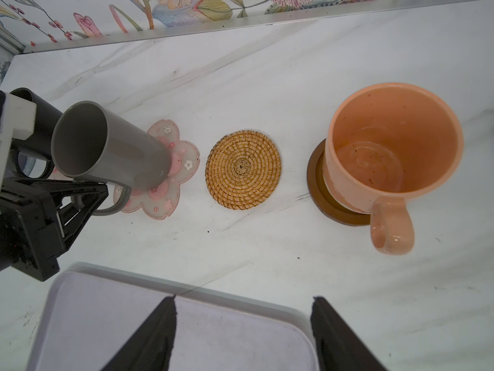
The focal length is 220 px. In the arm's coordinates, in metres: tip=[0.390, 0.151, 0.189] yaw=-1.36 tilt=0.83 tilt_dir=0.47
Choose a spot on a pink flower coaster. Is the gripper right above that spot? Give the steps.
Pink flower coaster: at (182, 160)
Where the gripper would land: (283, 286)
Offset right in the picture ≈ -0.143 m
Offset up in the picture ≈ 0.162 m
Picture right, in the arm's axes = (cos(yaw), sin(yaw)) = (cos(-1.36), sin(-1.36)) = (0.209, -0.978)
Picture up, in the arm's axes = (-sin(yaw), cos(yaw)) = (0.978, 0.209)
Move = offset right · picture right + offset up · picture up = -0.143 · (0.209, -0.978) + 0.162 · (0.978, 0.209) = (0.129, 0.174) m
Target = tip + move = (0.390, 0.151) + (0.129, 0.174) = (0.519, 0.325) m
Distance to move = √(0.129² + 0.174²) = 0.217 m
Lined up (within 0.02 m)? 0.217 ≥ 0.02, so no
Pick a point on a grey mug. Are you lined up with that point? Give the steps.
Grey mug: at (106, 143)
Where the gripper would land: (283, 286)
Offset right in the picture ≈ -0.161 m
Offset up in the picture ≈ 0.128 m
Picture right, in the arm's axes = (cos(yaw), sin(yaw)) = (cos(-1.36), sin(-1.36)) = (0.209, -0.978)
Picture up, in the arm's axes = (-sin(yaw), cos(yaw)) = (0.978, 0.209)
Move = offset right · picture right + offset up · picture up = -0.161 · (0.209, -0.978) + 0.128 · (0.978, 0.209) = (0.092, 0.184) m
Target = tip + move = (0.390, 0.151) + (0.092, 0.184) = (0.482, 0.335) m
Distance to move = √(0.092² + 0.184²) = 0.206 m
Lined up (within 0.02 m)? 0.206 ≥ 0.02, so no
